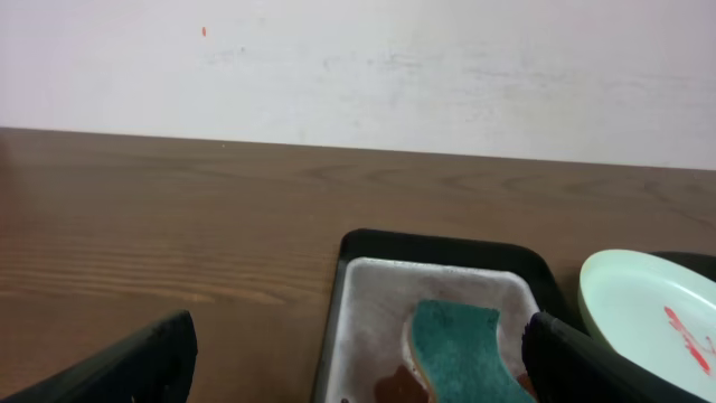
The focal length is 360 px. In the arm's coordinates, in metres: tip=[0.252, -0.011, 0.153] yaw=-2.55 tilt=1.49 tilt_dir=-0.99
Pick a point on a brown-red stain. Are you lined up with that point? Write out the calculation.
Brown-red stain: at (695, 346)
Where the gripper would land, going straight down: below the image
Gap right in the image ~ 0.283 m
Gap up in the image ~ 0.124 m
Image right, in the arm's axes = (cos(yaw), sin(yaw)) = (cos(-2.55), sin(-2.55)) = (-0.830, -0.558)
Image up, in the arm's axes = (-sin(yaw), cos(yaw)) = (0.558, -0.830)
Move = gap right * image right + gap up * image up = 0.283 * (-0.830, -0.558) + 0.124 * (0.558, -0.830) = (-0.166, -0.261) m
Target = tip + move = (0.252, -0.011) + (-0.166, -0.261) = (0.086, -0.272) m
Distance to move = sqrt((-0.166)**2 + (-0.261)**2) = 0.309 m
Lined up (within 0.02 m)? 0.309 >= 0.02, so no
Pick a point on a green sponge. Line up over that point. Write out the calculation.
Green sponge: at (453, 328)
Where the gripper would land, going straight down: below the image
Gap right in the image ~ 0.087 m
Gap up in the image ~ 0.127 m
Image right, in the arm's axes = (cos(yaw), sin(yaw)) = (cos(-2.55), sin(-2.55)) = (-0.830, -0.558)
Image up, in the arm's axes = (-sin(yaw), cos(yaw)) = (0.558, -0.830)
Move = gap right * image right + gap up * image up = 0.087 * (-0.830, -0.558) + 0.127 * (0.558, -0.830) = (-0.001, -0.154) m
Target = tip + move = (0.252, -0.011) + (-0.001, -0.154) = (0.251, -0.165) m
Distance to move = sqrt((-0.001)**2 + (-0.154)**2) = 0.154 m
Lined up to begin with (within 0.02 m)? 0.154 >= 0.02, so no
